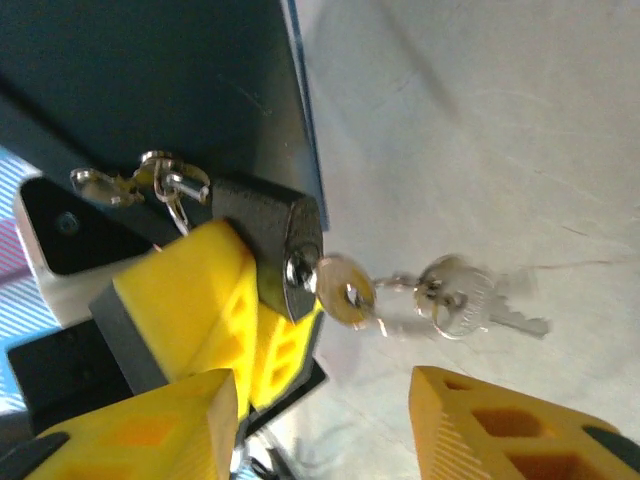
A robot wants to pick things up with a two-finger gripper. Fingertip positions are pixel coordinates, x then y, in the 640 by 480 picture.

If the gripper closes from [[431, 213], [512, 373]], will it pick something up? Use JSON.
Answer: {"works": false, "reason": "blocked"}

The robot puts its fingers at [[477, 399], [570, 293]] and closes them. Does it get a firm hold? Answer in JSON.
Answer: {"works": false, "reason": "misses"}

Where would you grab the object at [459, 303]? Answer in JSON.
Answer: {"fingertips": [[436, 337], [499, 227]]}

